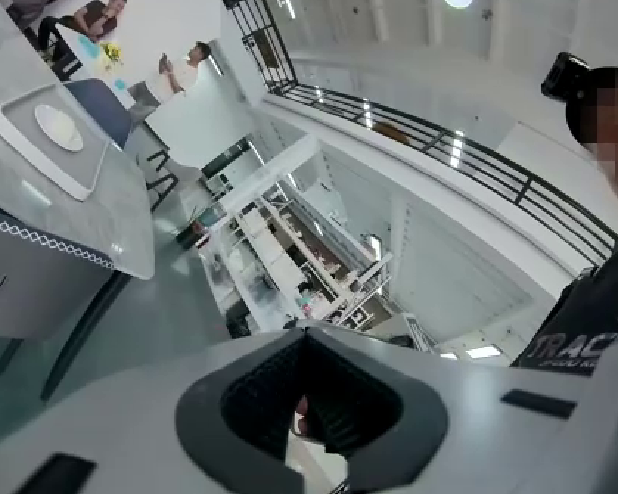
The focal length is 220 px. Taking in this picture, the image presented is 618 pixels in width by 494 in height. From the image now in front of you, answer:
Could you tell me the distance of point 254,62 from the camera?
3.63 meters

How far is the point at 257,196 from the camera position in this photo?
10.218ft

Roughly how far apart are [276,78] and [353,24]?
2441 millimetres

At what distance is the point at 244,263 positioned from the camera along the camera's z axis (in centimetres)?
265.0

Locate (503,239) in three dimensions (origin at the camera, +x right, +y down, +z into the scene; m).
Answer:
(1.811, -0.020, 1.721)

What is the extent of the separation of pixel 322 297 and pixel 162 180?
1.78 m

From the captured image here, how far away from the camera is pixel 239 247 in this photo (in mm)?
2826

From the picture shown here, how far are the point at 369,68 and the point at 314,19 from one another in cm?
220.7

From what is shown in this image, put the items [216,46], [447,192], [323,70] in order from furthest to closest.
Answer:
[323,70] > [216,46] > [447,192]

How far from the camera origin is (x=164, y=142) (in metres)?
4.08

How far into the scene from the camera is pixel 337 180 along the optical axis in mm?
4050

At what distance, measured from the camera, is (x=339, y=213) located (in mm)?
2704

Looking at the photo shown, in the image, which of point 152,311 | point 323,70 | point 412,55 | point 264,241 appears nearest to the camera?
point 152,311

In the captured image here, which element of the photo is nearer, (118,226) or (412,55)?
(118,226)

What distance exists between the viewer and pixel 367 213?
3.92m

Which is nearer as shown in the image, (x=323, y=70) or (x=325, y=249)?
(x=325, y=249)

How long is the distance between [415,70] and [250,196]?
184.84 inches

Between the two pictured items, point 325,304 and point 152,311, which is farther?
point 325,304

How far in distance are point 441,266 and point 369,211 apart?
4.918 feet

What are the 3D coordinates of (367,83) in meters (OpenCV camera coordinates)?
(1.630, -4.334, 4.938)

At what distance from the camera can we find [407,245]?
3.48m

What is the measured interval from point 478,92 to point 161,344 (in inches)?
239.46

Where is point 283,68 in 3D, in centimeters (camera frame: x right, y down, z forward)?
(-53.8, -395.0, 401.5)
